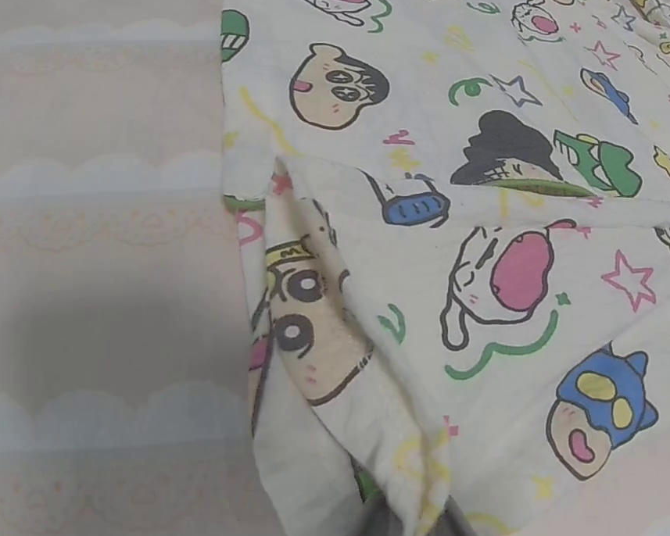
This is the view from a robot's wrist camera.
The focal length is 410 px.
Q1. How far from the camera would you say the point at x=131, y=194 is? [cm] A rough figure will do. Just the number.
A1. 12

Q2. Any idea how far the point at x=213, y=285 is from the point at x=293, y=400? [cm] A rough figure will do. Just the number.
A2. 4

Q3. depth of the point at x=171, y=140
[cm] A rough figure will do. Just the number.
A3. 14

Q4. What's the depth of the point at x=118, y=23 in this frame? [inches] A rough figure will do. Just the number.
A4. 6

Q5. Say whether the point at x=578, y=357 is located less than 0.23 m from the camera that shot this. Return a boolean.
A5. True

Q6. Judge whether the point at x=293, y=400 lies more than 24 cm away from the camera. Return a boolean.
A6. False

